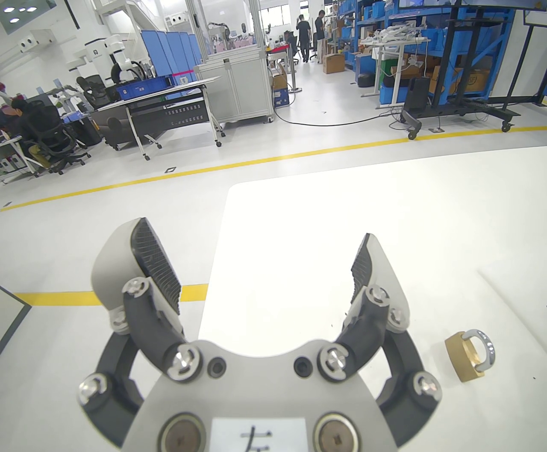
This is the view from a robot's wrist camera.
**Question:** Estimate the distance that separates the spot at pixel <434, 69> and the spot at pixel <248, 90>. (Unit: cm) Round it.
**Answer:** 239 cm

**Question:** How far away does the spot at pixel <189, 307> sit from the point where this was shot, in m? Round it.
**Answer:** 1.10 m

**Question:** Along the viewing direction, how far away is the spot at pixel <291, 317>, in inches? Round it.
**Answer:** 11 in

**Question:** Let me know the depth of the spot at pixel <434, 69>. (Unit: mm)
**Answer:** 2321 mm

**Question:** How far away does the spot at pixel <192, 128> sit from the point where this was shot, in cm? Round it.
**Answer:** 347 cm

